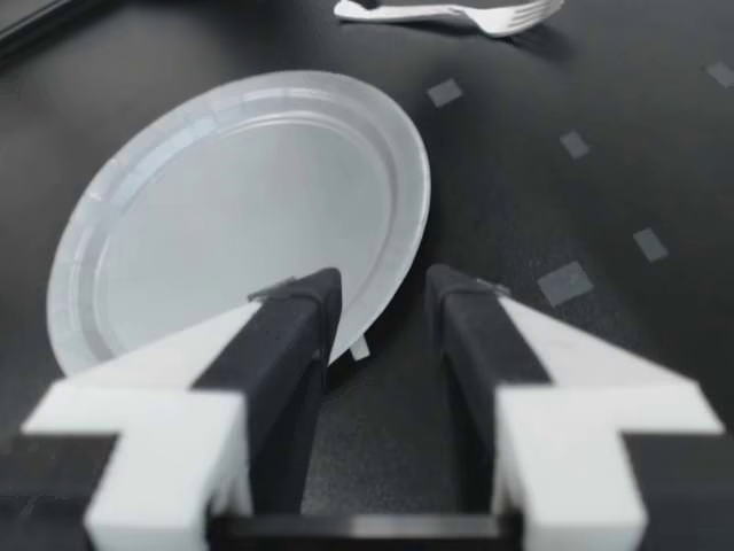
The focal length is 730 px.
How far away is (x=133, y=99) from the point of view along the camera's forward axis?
58.8 cm

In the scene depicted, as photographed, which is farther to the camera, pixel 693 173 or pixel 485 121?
pixel 485 121

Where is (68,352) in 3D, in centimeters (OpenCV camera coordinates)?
(-16.6, 3.8, 41.1)

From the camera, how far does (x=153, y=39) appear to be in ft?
2.072

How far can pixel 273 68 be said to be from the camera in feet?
1.791

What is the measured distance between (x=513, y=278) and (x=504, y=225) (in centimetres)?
3.5

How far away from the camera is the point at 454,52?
484mm

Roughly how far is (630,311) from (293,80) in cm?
29.1

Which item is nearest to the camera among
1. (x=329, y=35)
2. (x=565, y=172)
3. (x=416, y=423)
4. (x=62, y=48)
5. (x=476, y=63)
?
(x=416, y=423)

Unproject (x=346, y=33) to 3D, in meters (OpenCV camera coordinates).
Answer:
(-0.012, -0.186, 0.538)

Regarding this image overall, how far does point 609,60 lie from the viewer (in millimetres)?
433

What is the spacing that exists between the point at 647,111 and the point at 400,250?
0.159 metres

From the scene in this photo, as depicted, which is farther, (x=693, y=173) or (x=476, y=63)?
(x=476, y=63)

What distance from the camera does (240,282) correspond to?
0.432m

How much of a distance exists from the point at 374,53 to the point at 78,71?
29.2 cm

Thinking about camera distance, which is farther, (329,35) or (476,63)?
(329,35)

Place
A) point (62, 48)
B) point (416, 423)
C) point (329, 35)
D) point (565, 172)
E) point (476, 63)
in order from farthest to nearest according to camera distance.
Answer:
point (62, 48) > point (329, 35) > point (476, 63) > point (565, 172) > point (416, 423)

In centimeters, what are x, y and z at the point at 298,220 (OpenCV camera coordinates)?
(-3.9, -3.9, 44.1)

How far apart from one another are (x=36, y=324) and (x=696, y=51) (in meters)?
0.436

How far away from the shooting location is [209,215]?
1.556 ft

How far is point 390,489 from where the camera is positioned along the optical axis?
33.0 centimetres

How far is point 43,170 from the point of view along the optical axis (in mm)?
576

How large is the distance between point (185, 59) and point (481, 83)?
26.4cm
